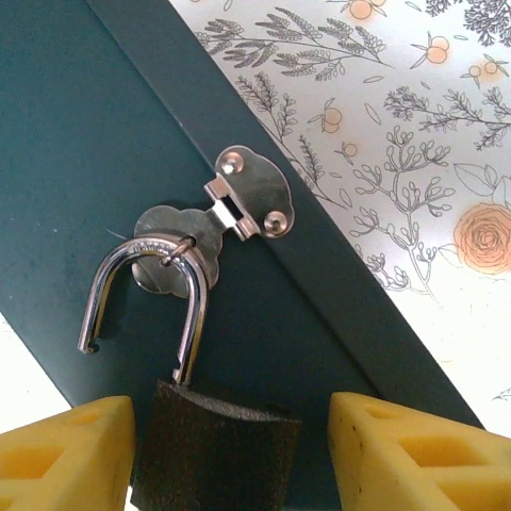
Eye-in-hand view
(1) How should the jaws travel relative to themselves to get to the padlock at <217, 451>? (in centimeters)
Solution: left by 0.3 / down by 0.5 / back by 0.6
